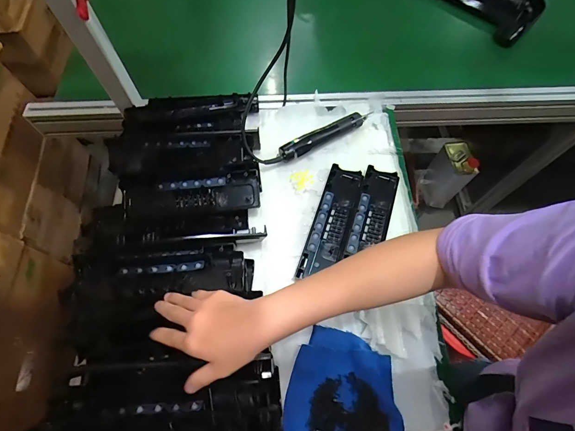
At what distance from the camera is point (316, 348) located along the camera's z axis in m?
0.499

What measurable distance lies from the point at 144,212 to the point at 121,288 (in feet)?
0.535

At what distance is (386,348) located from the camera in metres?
0.504

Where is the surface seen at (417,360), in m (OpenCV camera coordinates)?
(0.206, 0.231, 0.499)

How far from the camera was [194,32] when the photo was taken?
4.212 feet

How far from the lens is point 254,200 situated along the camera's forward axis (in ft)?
1.904

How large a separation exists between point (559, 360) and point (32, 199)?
4.602 feet

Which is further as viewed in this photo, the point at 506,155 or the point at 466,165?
the point at 506,155

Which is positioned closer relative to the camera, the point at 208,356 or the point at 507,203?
the point at 208,356

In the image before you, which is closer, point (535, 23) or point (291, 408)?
point (291, 408)

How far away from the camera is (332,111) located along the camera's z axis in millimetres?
714

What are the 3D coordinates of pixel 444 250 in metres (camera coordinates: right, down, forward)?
(0.168, 0.037, 0.337)

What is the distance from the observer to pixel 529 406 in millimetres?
247

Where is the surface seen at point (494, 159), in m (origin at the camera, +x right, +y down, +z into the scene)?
(0.924, -0.251, 1.397)

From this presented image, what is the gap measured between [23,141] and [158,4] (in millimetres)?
723

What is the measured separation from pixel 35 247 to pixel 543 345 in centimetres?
135.8

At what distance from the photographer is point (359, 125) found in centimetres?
67.8

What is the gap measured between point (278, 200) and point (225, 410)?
36.6 centimetres

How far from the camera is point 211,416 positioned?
0.362 metres

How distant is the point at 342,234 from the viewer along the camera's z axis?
58.7cm

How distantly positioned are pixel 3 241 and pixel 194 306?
36.15 inches

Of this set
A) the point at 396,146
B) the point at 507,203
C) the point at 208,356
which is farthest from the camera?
the point at 507,203

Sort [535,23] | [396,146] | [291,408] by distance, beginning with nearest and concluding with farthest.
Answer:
[291,408] → [396,146] → [535,23]
